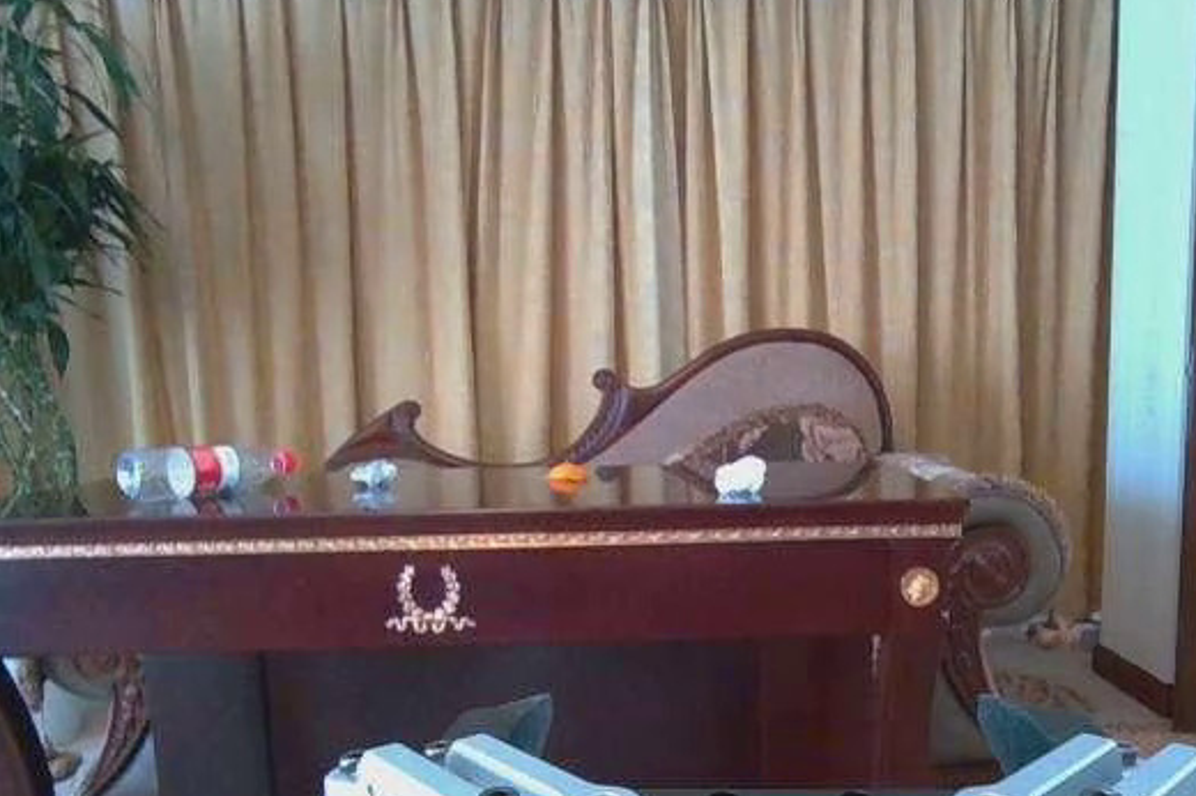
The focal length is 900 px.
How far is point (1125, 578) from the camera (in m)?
2.690
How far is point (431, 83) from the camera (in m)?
2.917
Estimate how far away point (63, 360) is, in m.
2.524
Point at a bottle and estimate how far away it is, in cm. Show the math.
Position in the image: (152, 475)
Edge pixels: (115, 478), (296, 461)
Size in pixels = √((296 − 115)² + (478 − 461)²) = 182 px
Real size ≈ 21.7 cm
Depth = focal length × real size ÷ size in pixels = 900 × 21.7 ÷ 182 = 107.3 cm
